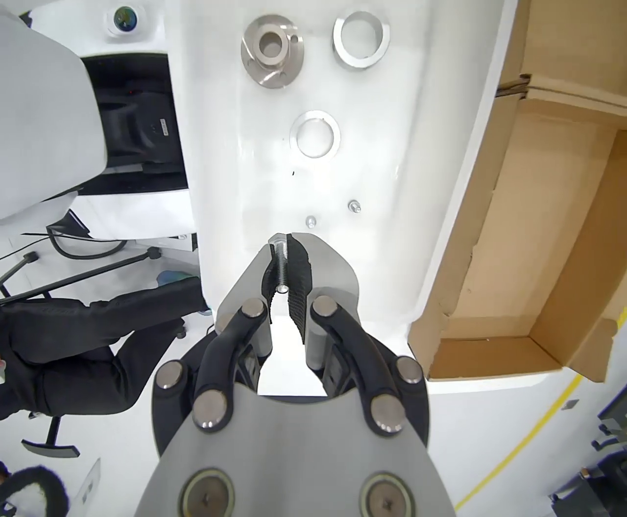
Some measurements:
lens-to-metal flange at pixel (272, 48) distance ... 19.0 cm
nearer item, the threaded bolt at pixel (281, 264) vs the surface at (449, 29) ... the threaded bolt at pixel (281, 264)
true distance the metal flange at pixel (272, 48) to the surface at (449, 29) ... 16.3 cm
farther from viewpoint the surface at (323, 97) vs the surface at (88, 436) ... the surface at (88, 436)
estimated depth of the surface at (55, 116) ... 21.9 cm
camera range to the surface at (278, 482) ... 4.6 cm
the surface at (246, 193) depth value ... 26.3 cm
